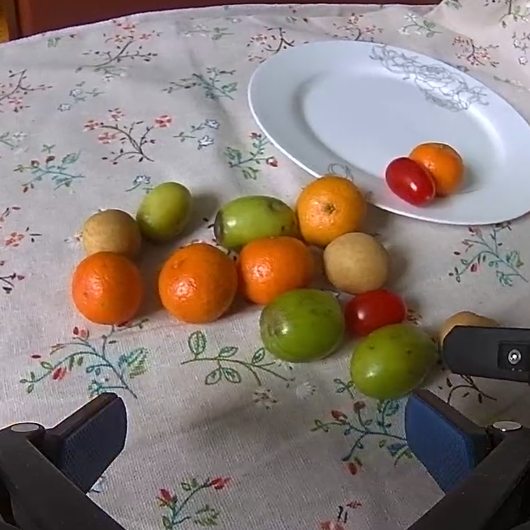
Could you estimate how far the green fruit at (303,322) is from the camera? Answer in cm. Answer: The green fruit at (303,322) sits about 19.4 centimeters away.
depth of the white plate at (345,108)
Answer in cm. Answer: 33.1 centimeters from the camera.
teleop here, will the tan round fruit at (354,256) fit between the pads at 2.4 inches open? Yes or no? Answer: Yes.
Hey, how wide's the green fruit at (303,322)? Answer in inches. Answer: About 1.3 inches.
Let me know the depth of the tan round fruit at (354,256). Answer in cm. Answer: I'd say 22.1 centimeters.
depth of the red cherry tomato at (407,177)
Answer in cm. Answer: Roughly 25.3 centimeters.
